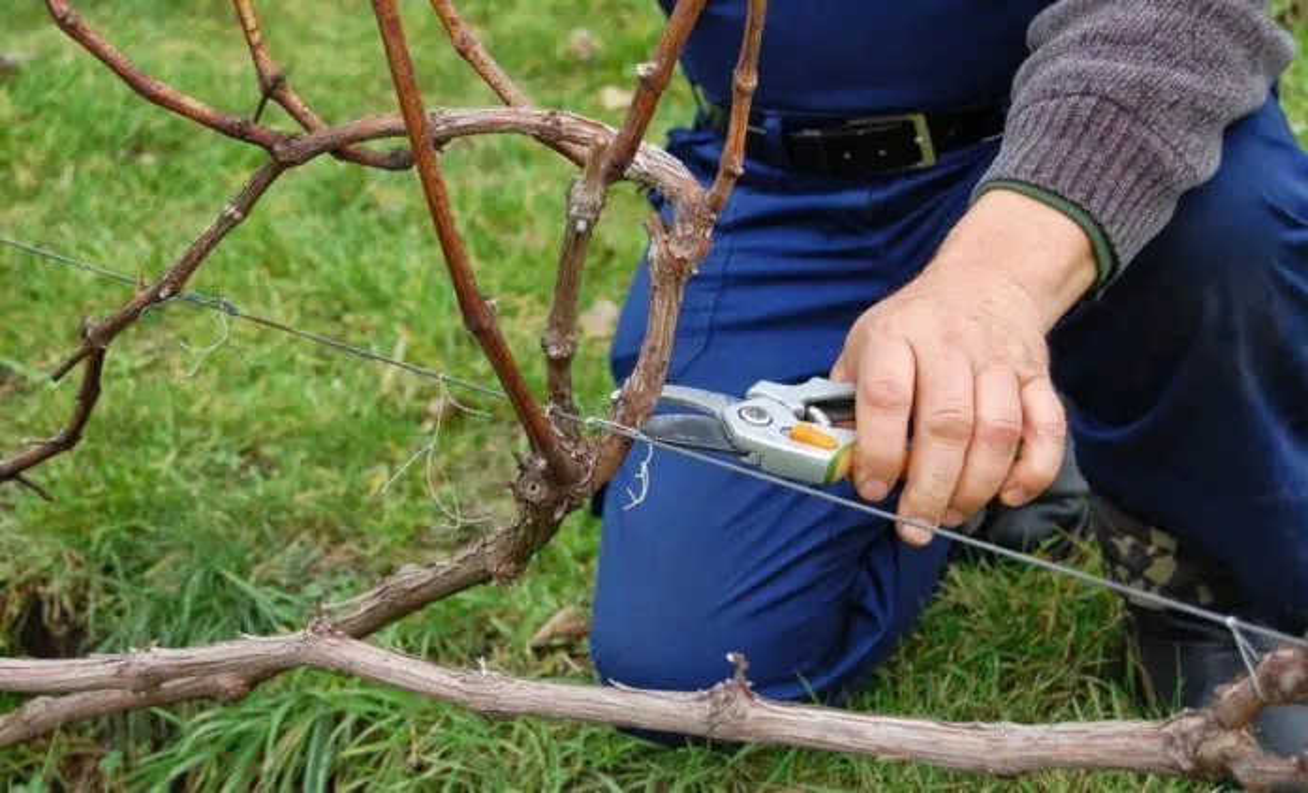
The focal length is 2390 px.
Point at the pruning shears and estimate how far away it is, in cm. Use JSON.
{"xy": [765, 427], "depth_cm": 116.5}
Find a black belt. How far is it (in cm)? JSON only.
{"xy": [867, 138], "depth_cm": 156.7}
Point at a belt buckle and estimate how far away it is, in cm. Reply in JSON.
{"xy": [918, 134], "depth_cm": 155.6}
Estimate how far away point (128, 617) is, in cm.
161.9
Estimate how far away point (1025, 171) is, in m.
1.281
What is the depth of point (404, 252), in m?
2.118
